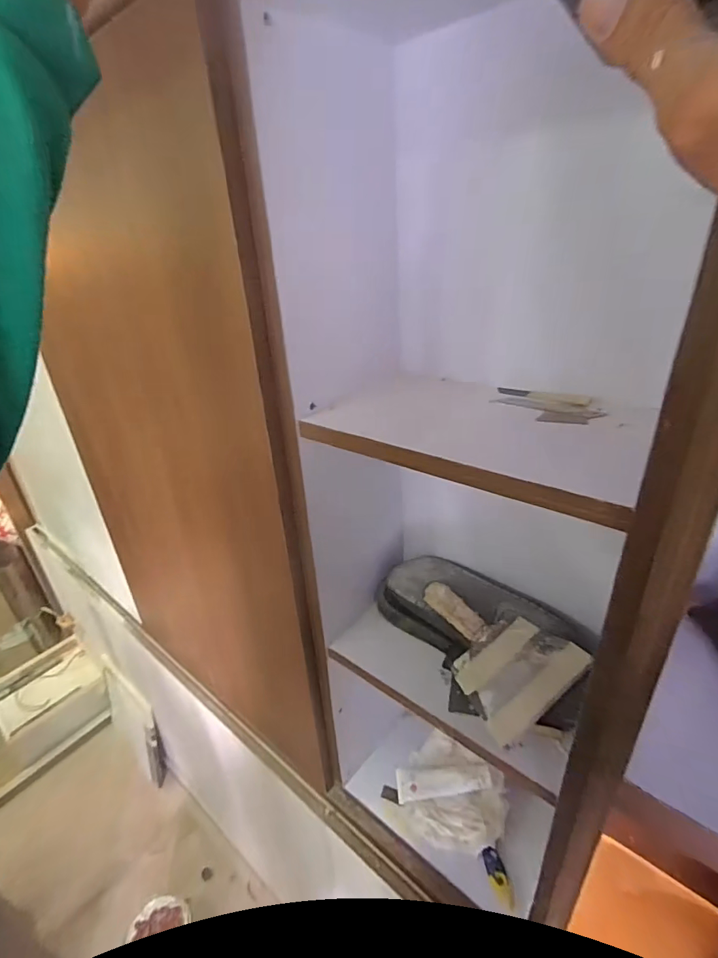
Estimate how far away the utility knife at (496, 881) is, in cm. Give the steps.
Edge pixels: (487, 846), (509, 910)
Actual size across the view ≈ 10.3 cm
Size in pixels = √((509 - 487)² + (910 - 846)²) = 68 px
Focal length ≈ 460 px
Depth = focal length × actual size / size in pixels = 460 × 10.3 / 68 = 69.7 cm
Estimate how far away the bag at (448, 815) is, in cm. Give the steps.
Edge pixels: (406, 765), (504, 832)
Actual size across the view ≈ 20.7 cm
Size in pixels = √((504 - 406)² + (832 - 765)²) = 119 px
Depth = focal length × actual size / size in pixels = 460 × 20.7 / 119 = 80.0 cm
